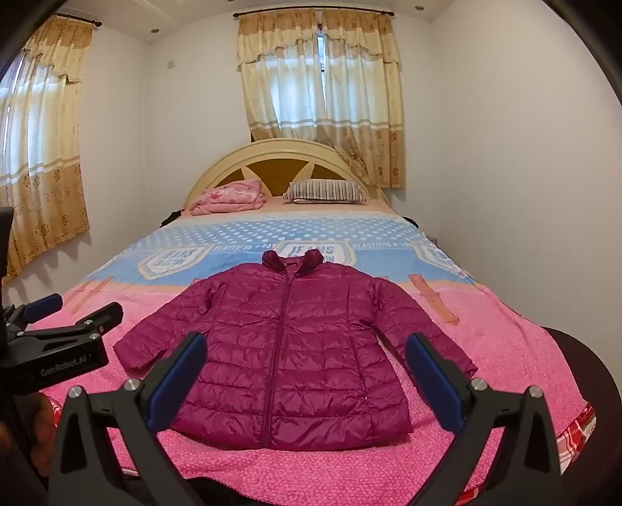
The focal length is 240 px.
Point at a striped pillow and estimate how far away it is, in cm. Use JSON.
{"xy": [311, 190], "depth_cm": 174.9}
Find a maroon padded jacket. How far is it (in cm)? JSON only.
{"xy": [296, 371], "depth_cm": 37.9}
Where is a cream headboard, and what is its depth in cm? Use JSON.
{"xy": [279, 162], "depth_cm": 194.7}
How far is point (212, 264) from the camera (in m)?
0.82
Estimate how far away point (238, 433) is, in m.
0.28
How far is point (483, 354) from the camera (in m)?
0.36
